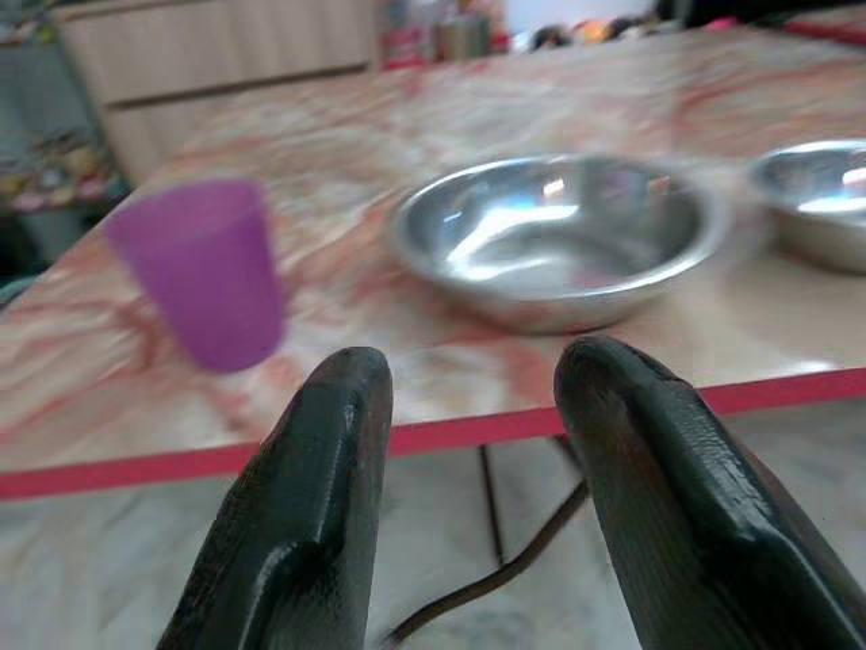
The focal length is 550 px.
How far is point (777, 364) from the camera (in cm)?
23.7
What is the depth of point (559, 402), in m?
0.11
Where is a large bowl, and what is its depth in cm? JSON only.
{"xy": [560, 239], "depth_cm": 33.2}
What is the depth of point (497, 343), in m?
0.27
